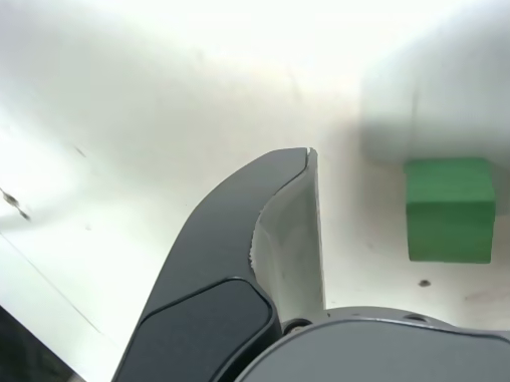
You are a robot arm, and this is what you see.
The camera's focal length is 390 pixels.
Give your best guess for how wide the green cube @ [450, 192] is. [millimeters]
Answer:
Probably around 39 millimeters.
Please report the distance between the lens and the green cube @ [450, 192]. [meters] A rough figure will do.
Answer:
Its depth is about 0.18 meters.
